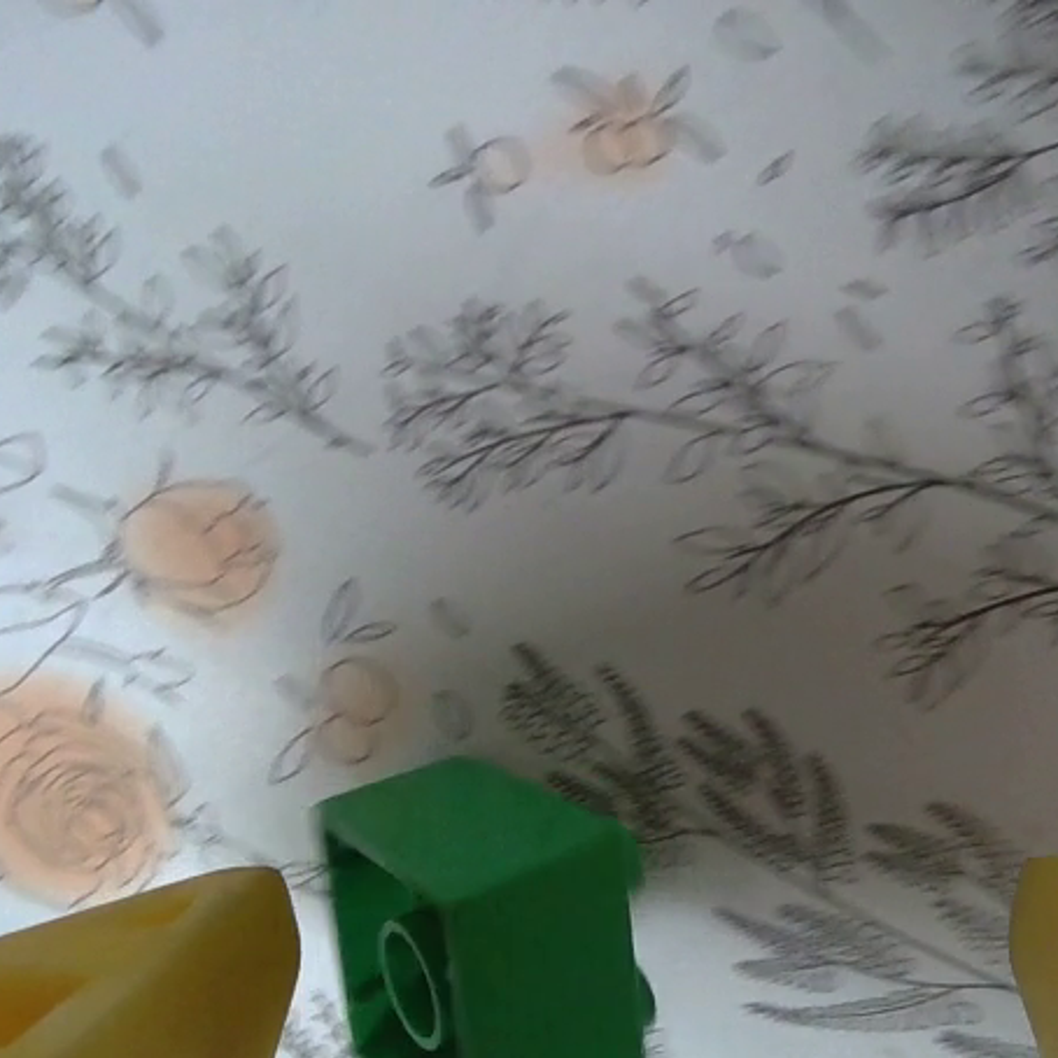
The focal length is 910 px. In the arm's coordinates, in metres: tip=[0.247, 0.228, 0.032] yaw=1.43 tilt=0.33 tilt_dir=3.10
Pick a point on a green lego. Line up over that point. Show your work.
Green lego: at (499, 996)
Where the gripper would land: (654, 905)
Gap right in the image ≈ -0.015 m
Gap up in the image ≈ -0.003 m
Image right, in the arm's axes = (cos(yaw), sin(yaw)) = (cos(1.43), sin(1.43)) = (0.140, 0.990)
Image up, in the arm's axes = (-sin(yaw), cos(yaw)) = (-0.990, 0.140)
Move = gap right × image right + gap up × image up = -0.015 × (0.140, 0.990) + (-0.003) × (-0.990, 0.140) = (0.001, -0.015) m
Target = tip + move = (0.247, 0.228) + (0.001, -0.015) = (0.248, 0.213) m
Distance to move = √(0.001² + (-0.015)²) = 0.015 m
Lined up before the move (within 0.02 m)? 0.015 < 0.02, so yes
